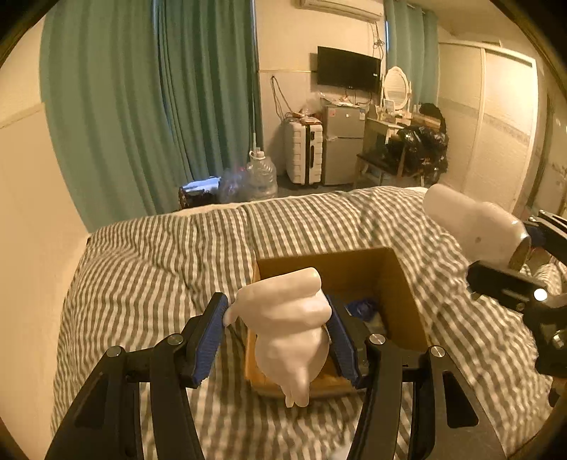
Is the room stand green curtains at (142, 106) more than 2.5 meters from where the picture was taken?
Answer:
no
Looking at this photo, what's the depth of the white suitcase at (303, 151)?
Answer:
1.81 meters
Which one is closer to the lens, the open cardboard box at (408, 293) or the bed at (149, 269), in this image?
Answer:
the open cardboard box
